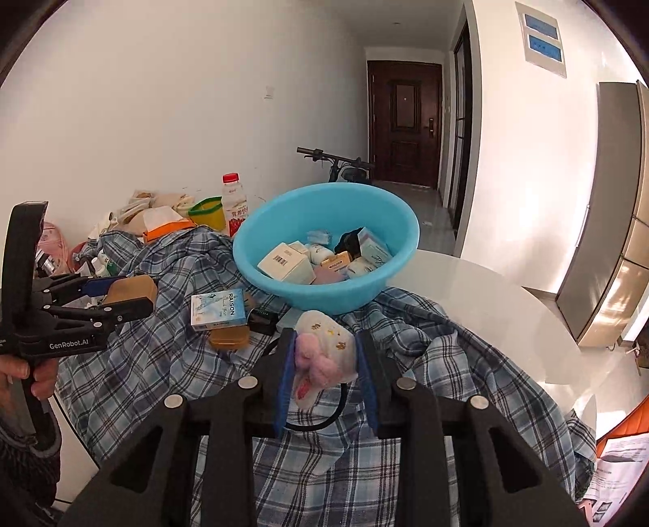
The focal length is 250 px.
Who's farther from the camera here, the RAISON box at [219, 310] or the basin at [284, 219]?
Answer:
the basin
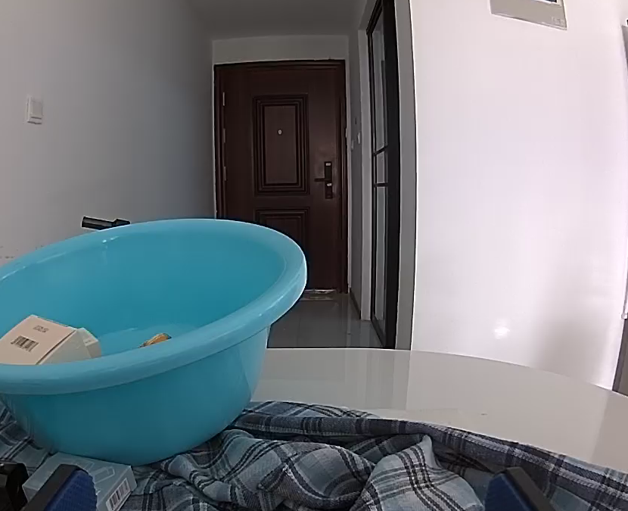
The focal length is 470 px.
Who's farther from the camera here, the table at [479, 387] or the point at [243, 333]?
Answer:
the table at [479, 387]
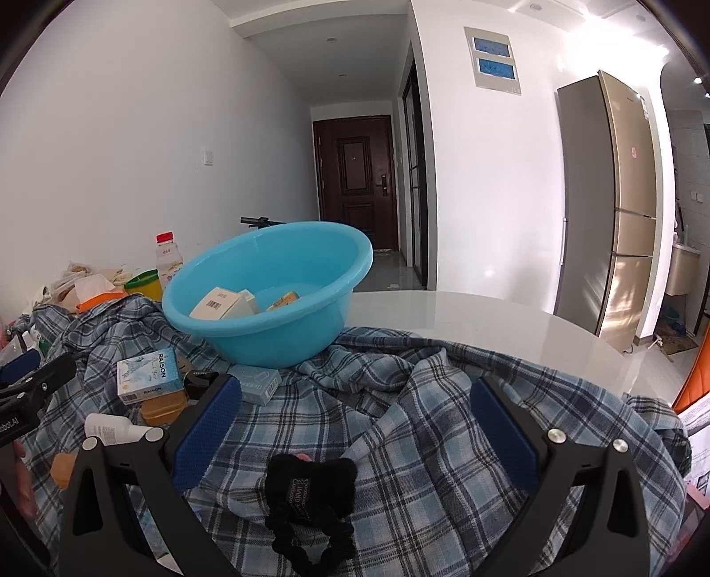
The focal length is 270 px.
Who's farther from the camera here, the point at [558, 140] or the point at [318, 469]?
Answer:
the point at [558, 140]
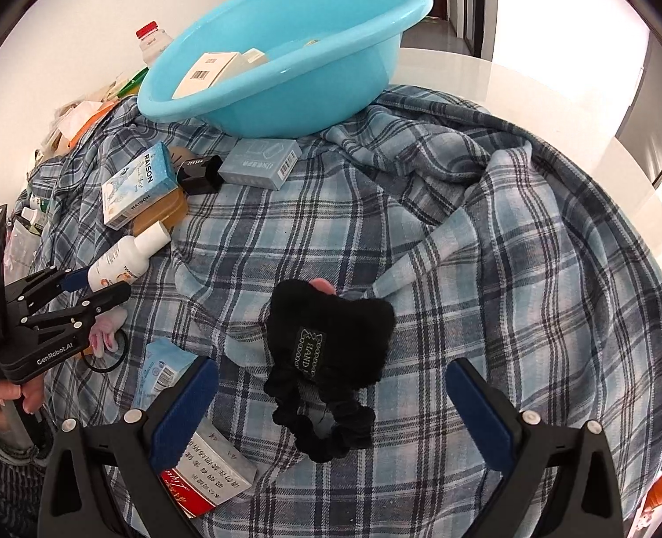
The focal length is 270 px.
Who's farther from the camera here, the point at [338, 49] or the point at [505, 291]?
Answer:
the point at [505, 291]
